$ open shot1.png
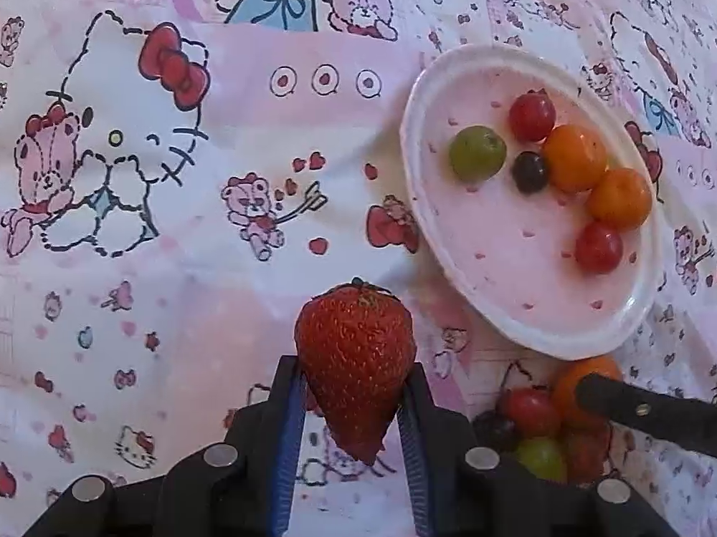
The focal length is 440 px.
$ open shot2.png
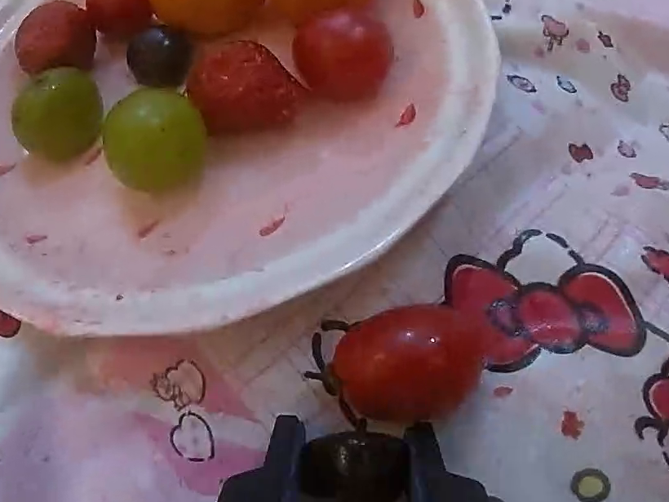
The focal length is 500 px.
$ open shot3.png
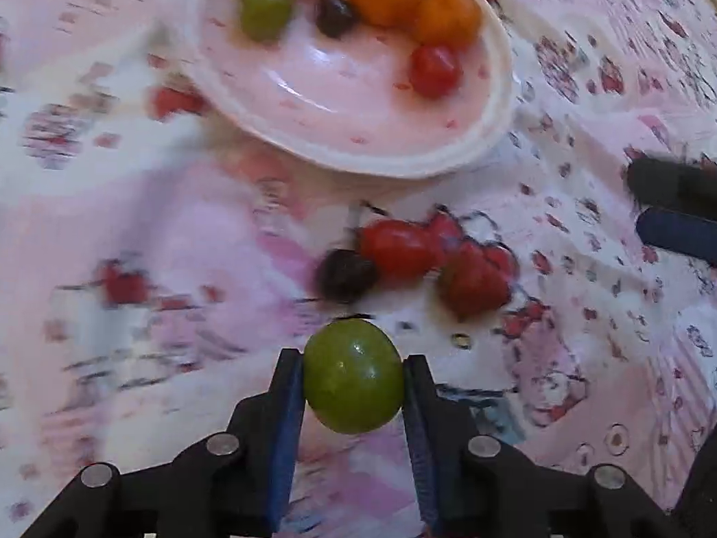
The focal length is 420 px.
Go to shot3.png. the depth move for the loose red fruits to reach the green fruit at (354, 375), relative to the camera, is closer
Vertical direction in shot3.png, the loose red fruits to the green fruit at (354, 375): down.
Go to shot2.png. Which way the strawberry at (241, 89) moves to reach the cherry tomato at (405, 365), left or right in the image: right.
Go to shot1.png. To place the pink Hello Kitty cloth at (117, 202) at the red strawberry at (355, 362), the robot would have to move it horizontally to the right in the image.
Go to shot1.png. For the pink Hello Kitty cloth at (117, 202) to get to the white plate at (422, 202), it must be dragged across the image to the right.
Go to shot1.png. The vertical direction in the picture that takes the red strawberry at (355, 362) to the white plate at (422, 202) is up.
